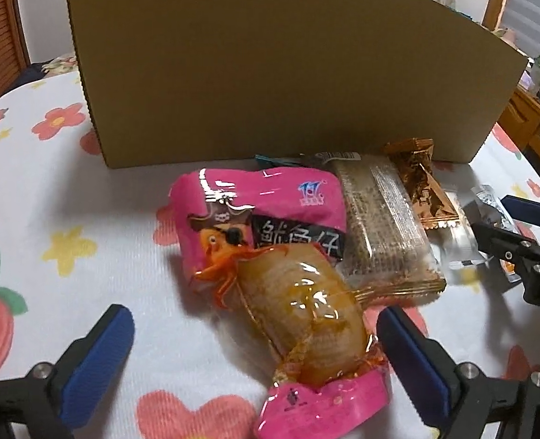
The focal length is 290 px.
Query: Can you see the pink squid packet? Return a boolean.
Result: True
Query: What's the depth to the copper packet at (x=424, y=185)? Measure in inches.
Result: Roughly 6.4 in
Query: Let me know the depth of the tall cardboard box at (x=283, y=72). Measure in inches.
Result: Roughly 5.3 in
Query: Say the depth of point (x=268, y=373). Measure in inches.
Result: Roughly 4.1 in
